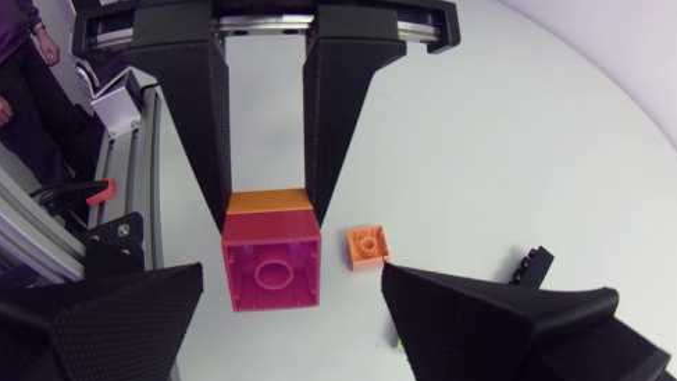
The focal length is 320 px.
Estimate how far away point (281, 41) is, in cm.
55.6
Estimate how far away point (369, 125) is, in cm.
37.2
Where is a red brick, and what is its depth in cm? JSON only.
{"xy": [271, 264], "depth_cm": 12.6}
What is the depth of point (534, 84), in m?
0.39
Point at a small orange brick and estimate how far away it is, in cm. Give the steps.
Position in the image: (367, 245)
Edges: (348, 250), (387, 245)
Size in pixels = sqrt((387 - 348)^2 + (250 - 245)^2) = 39 px
Actual size: about 3.3 cm
Distance = focal length * actual size / size in pixels = 320 * 3.3 / 39 = 27.1 cm
